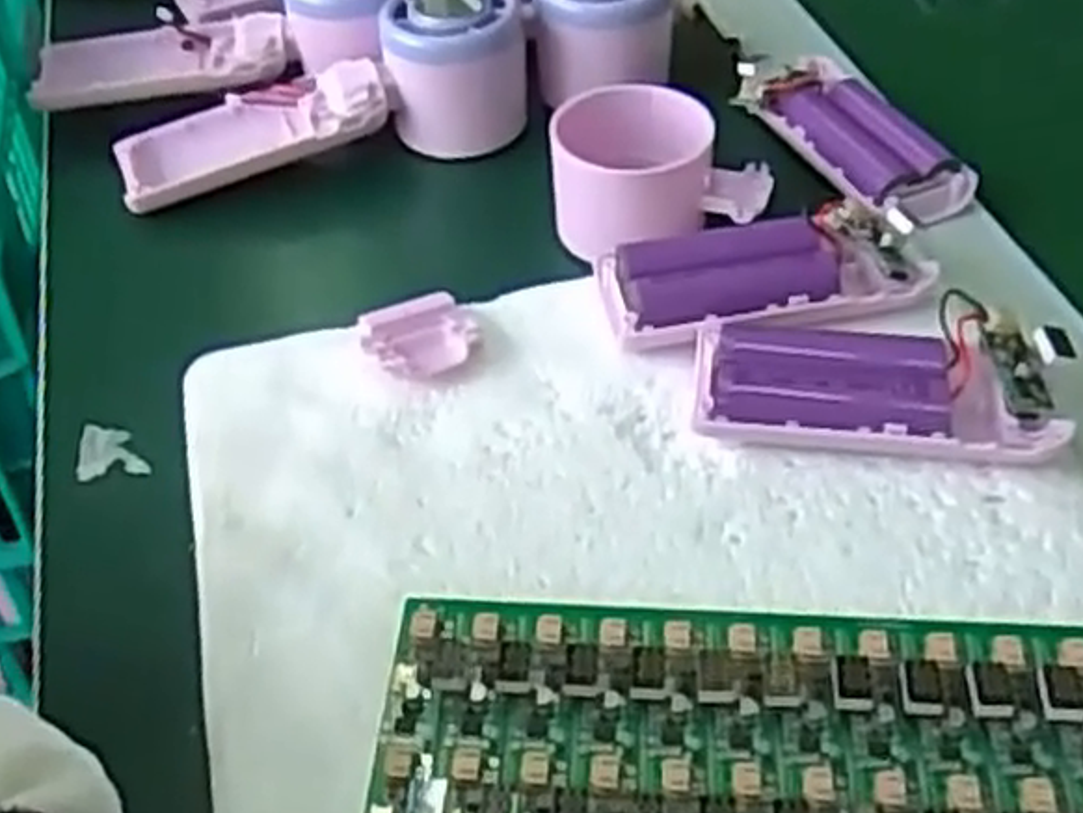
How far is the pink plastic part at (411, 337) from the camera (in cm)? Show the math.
Endpoints: (358, 337), (481, 337)
True size ≈ 4.0 cm
Size in pixels = 481 - 358 = 123 px
Focal length ≈ 1360 px
Distance = focal length · true size / size in pixels = 1360 · 4.0 / 123 = 44.2 cm
